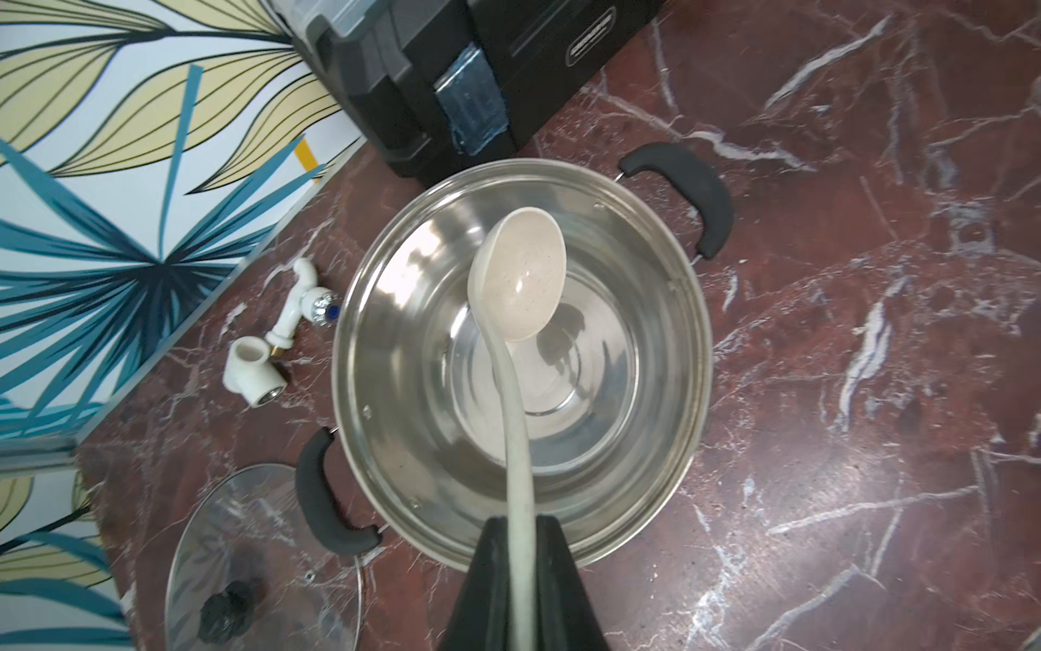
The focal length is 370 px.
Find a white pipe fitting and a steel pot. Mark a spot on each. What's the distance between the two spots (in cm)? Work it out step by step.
White pipe fitting: at (254, 372), depth: about 38.4 cm
Steel pot: at (406, 337), depth: about 31.2 cm
Gap across the image: about 18.8 cm
Depth gap = 38.4 - 31.2 = 7.2 cm
Straight-line distance = sqrt(gap across the image^2 + depth gap^2) = sqrt(18.8^2 + 7.2^2) = 20.1 cm
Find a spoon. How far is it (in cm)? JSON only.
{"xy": [518, 276], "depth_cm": 26.1}
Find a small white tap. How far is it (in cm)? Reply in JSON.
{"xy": [298, 298], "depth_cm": 40.6}
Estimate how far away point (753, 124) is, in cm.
34.8
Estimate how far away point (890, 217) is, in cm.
30.8
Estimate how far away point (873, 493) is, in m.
0.277
